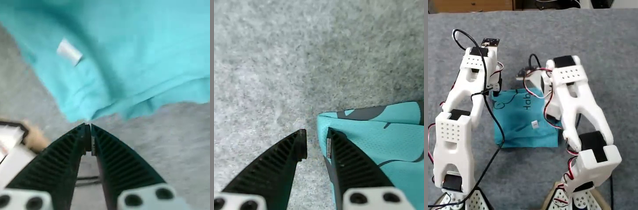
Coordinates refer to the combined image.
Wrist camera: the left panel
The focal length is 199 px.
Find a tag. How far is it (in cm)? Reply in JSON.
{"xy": [69, 52], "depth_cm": 15.5}
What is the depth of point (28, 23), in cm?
14.4
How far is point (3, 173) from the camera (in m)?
0.212
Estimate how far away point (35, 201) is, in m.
0.073
